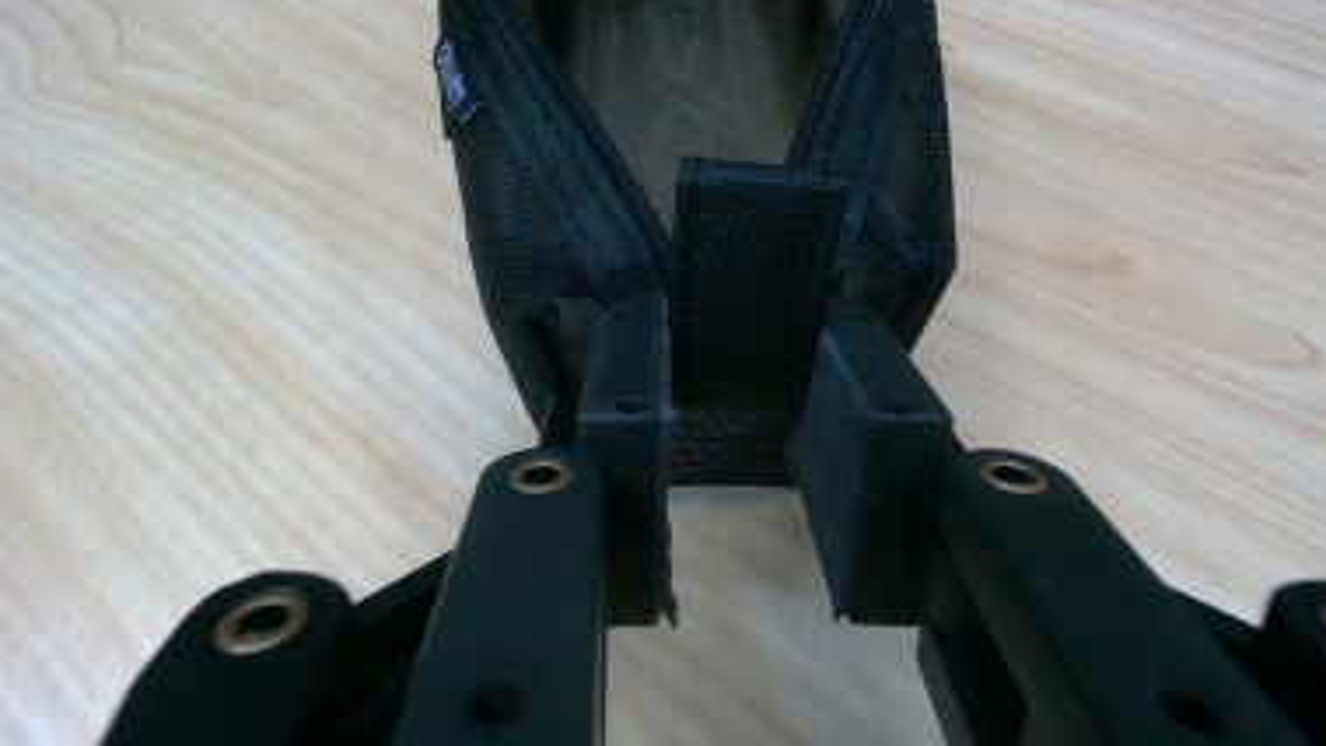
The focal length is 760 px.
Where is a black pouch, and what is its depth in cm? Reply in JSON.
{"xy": [697, 113], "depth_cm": 21.9}
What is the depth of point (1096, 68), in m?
0.23
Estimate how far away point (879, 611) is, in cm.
8.1
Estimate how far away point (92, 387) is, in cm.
16.9
